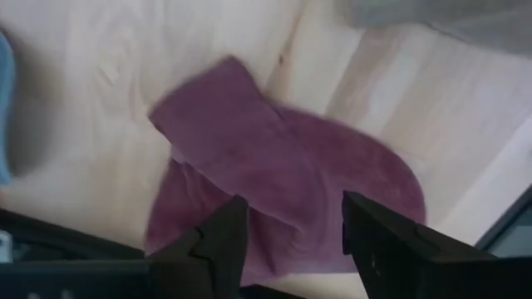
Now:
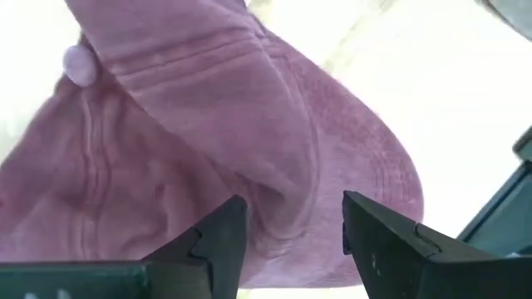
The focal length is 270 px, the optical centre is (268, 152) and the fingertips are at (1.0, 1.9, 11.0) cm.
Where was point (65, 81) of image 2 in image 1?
[173, 161]
